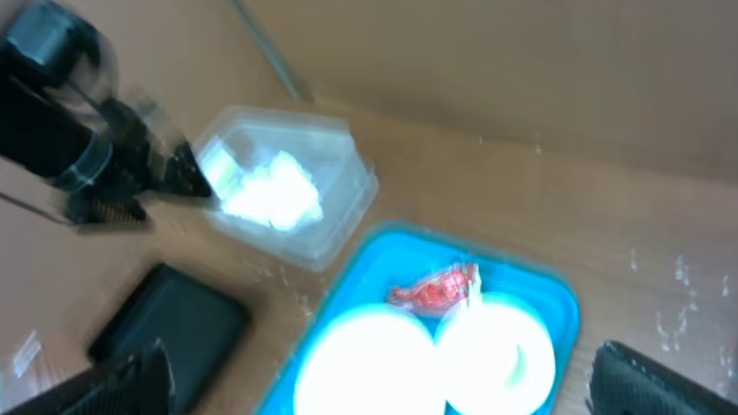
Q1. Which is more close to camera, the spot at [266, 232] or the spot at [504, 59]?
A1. spot at [504, 59]

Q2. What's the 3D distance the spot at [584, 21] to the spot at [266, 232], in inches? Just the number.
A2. 22.2

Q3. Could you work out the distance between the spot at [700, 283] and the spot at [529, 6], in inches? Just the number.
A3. 13.4

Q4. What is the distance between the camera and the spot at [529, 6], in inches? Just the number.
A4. 18.6

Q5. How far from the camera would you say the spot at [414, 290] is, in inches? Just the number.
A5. 21.8

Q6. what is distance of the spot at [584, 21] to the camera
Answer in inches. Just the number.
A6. 17.6

